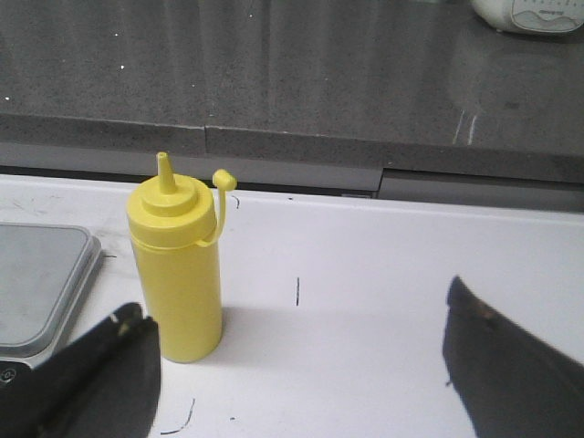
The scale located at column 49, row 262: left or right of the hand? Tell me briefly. I'd say left.
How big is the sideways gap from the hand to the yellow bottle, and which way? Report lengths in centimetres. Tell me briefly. Roughly 8.0 cm to the left for the yellow bottle.
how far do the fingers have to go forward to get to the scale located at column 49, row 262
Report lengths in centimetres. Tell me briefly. I'd say 28.6 cm.
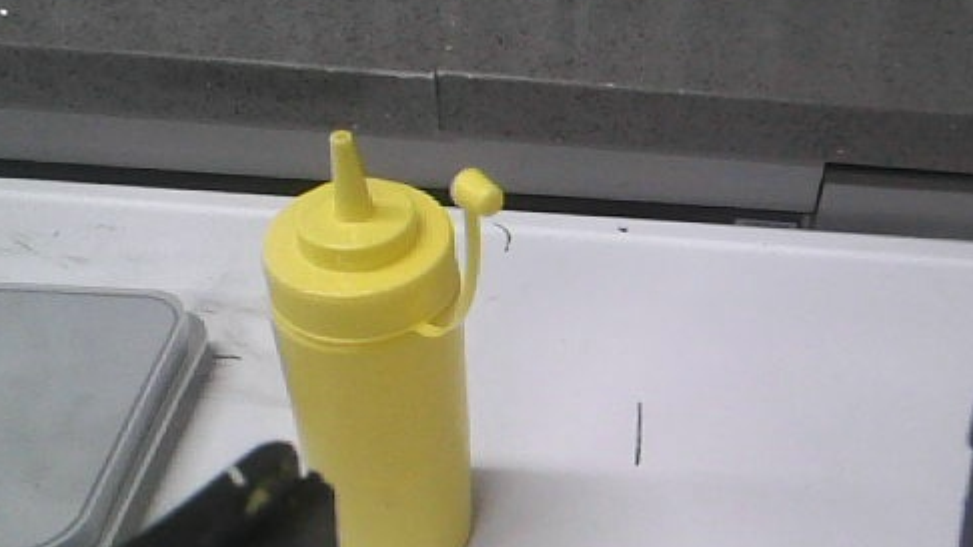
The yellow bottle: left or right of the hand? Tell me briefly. I'd say left.
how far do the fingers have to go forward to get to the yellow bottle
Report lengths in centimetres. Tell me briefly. I'd say 17.5 cm.
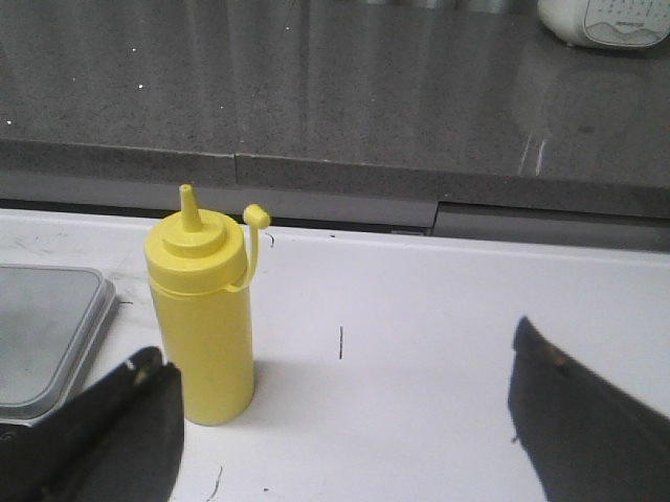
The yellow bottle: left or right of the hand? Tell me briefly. I'd say left.
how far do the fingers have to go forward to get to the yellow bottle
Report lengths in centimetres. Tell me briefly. I'd say 17.6 cm.
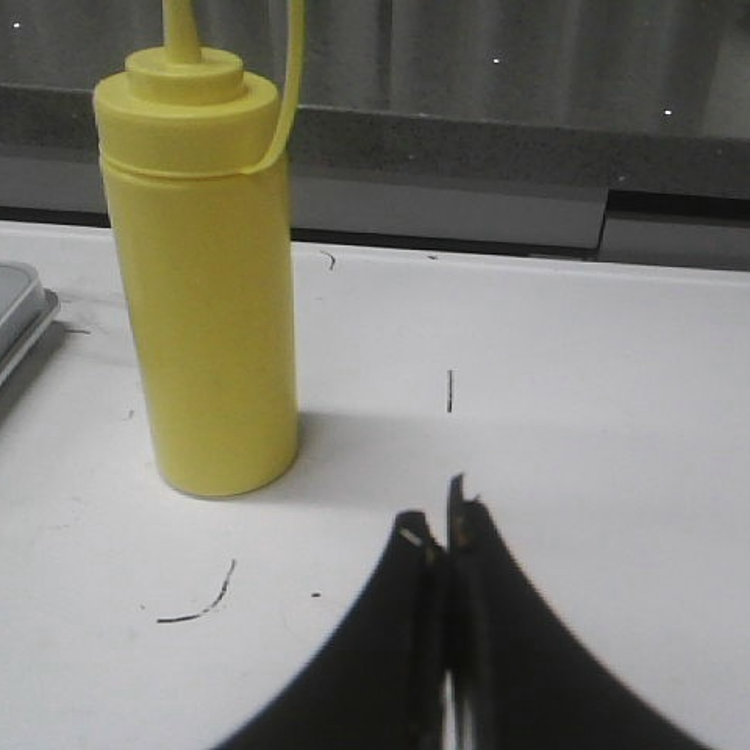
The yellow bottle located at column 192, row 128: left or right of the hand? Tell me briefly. I'd say left.
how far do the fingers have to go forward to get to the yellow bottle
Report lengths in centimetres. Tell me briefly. I'd say 15.1 cm.
